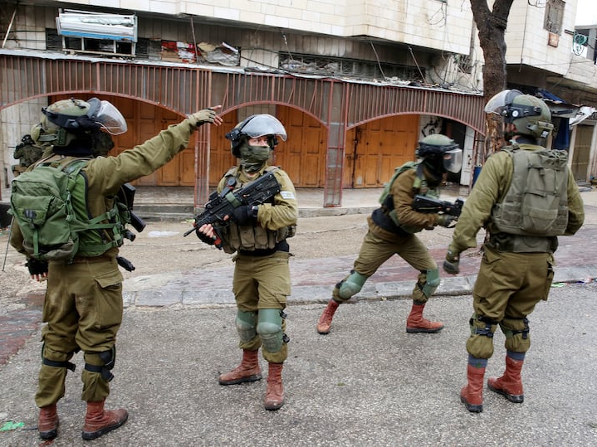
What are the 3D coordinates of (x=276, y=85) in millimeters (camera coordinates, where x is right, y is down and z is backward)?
(-426, -2729, -10337)

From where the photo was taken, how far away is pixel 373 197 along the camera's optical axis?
43.2 ft

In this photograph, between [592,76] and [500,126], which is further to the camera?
[592,76]

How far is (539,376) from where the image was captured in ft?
12.0

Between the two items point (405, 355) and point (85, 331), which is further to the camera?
point (405, 355)

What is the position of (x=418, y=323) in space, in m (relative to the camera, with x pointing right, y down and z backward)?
(1.02, 0.84, -4.40)

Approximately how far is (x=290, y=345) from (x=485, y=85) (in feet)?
15.5

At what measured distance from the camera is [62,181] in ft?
8.83

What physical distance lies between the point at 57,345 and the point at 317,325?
2.20m

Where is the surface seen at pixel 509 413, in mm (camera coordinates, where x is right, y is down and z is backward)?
(1302, 1174, -3199)

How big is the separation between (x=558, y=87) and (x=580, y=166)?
3.34 m

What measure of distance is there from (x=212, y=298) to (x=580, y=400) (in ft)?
10.5

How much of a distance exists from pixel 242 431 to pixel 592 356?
281 centimetres

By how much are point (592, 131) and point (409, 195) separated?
19.2m

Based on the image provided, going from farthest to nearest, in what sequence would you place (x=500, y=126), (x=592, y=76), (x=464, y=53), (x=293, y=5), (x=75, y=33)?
(x=592, y=76)
(x=464, y=53)
(x=293, y=5)
(x=75, y=33)
(x=500, y=126)

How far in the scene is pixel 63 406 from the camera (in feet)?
10.4

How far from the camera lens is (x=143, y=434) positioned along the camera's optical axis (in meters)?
2.92

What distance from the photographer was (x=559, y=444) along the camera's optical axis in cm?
286

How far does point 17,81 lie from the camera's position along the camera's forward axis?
8807 mm

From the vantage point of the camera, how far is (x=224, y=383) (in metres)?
3.49

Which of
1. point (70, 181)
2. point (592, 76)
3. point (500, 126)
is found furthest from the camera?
point (592, 76)

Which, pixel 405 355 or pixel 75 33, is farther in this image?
pixel 75 33

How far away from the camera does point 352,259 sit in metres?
6.98
